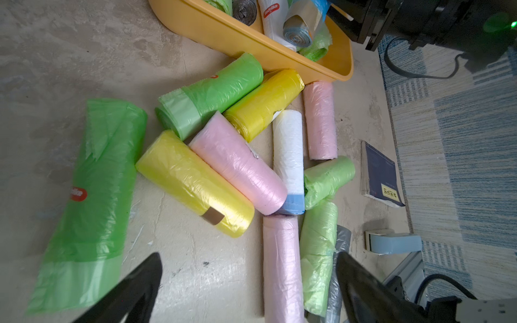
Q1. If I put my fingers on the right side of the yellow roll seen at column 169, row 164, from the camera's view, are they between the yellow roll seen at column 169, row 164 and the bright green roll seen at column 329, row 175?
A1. Yes

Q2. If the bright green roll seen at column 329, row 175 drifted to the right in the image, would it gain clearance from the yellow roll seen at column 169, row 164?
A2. Yes

